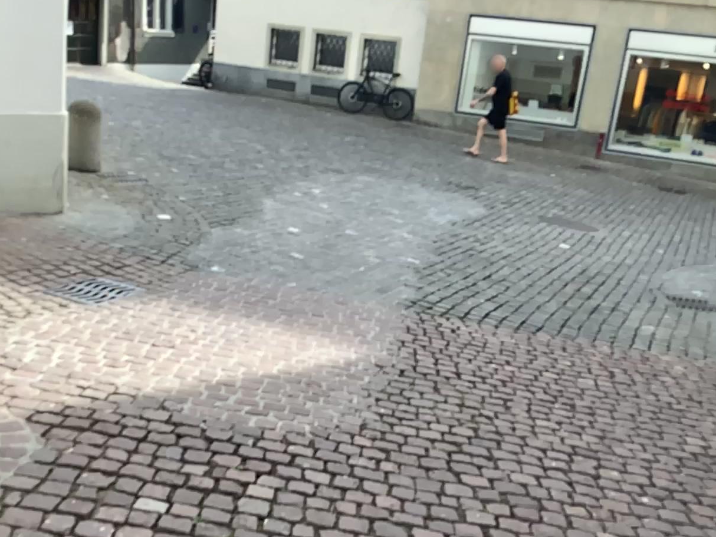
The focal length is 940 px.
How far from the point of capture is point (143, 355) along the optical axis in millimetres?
4325

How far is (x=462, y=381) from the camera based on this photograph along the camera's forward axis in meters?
4.81

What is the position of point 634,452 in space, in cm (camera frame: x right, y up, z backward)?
(121, -81, -417)

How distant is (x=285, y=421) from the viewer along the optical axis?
3.84 metres

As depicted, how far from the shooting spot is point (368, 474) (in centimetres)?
344

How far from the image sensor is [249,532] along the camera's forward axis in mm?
2827

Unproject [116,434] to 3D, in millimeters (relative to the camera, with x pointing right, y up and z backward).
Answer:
(-892, -616, -3392)

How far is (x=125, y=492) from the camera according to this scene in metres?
2.95

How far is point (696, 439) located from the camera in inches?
178

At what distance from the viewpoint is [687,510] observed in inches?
142

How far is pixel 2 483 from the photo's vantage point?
287 centimetres

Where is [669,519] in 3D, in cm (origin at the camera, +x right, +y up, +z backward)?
(114, -92, -348)
